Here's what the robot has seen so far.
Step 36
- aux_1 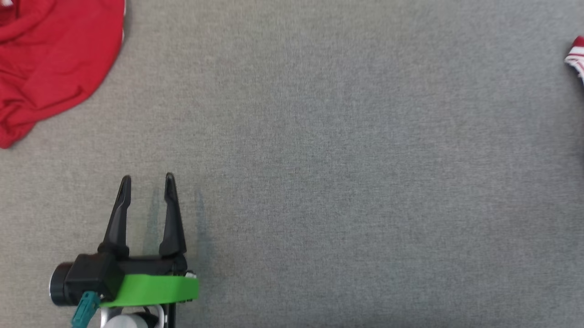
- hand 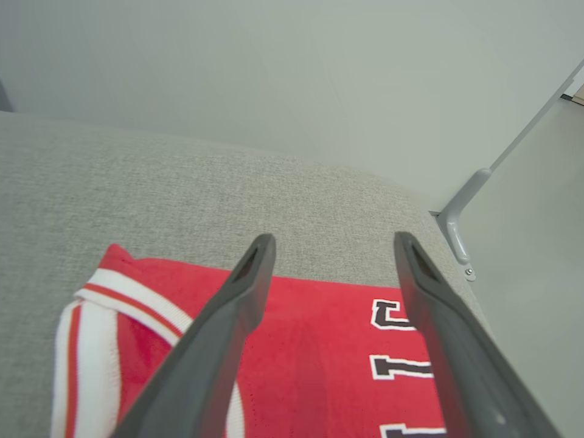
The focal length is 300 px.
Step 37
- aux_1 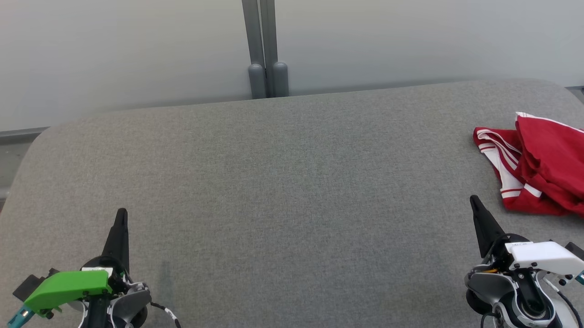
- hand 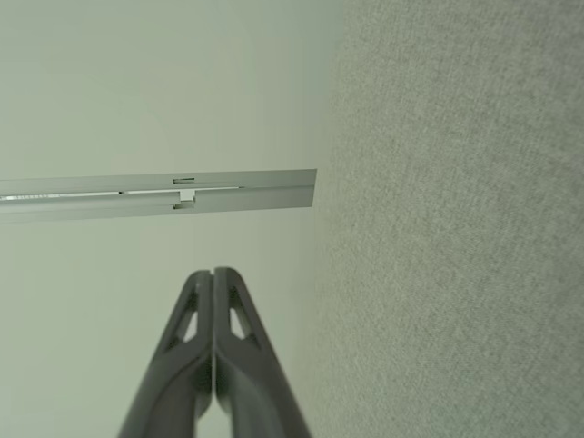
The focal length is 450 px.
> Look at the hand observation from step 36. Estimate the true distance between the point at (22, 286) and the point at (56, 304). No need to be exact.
0.02 metres
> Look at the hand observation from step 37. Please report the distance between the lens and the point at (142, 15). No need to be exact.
0.60 metres
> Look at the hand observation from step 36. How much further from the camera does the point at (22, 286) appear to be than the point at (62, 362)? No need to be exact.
0.03 metres
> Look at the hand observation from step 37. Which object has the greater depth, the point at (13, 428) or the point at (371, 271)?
The point at (13, 428)
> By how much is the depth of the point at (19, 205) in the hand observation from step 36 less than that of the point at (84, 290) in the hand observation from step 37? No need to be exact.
0.58 metres
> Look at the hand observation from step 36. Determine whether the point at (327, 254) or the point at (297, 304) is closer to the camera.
The point at (297, 304)
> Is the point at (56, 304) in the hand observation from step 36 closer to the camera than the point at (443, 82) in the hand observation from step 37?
Yes
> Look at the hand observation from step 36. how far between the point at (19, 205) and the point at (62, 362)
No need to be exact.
0.12 metres
